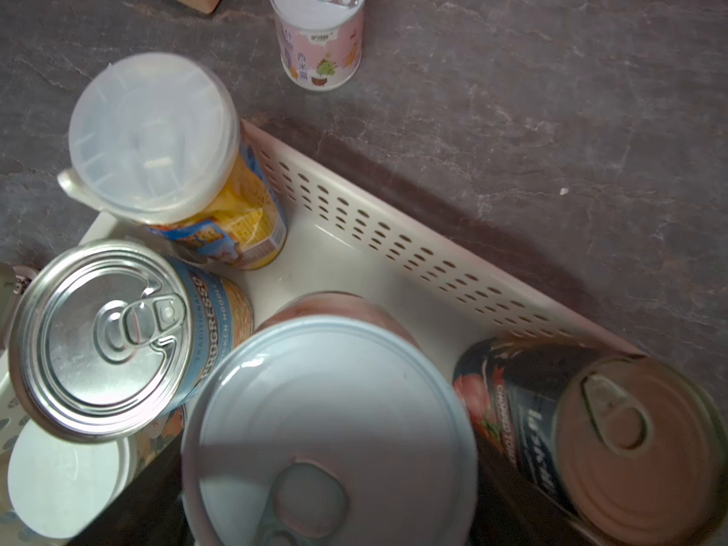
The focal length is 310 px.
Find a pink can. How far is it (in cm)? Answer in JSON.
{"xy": [319, 27], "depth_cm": 22.6}
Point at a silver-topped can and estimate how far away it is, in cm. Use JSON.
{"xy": [128, 323], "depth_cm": 14.5}
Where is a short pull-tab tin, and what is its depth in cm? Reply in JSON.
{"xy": [610, 401], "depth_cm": 13.1}
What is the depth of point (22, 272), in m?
0.252
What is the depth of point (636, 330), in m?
0.239
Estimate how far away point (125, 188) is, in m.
0.116
